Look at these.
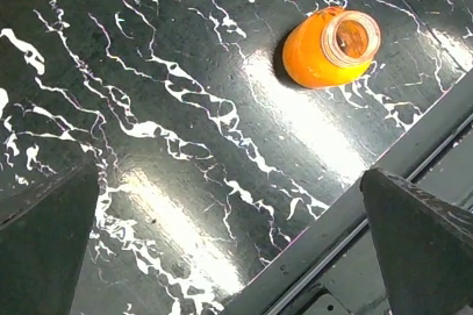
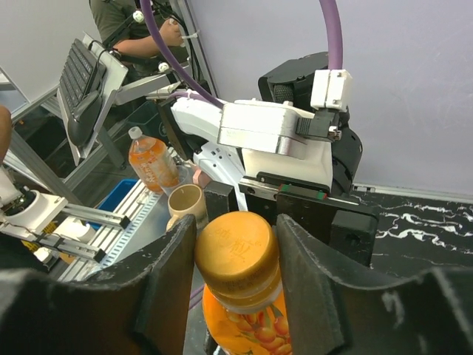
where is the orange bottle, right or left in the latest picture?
left
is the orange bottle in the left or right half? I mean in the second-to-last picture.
right
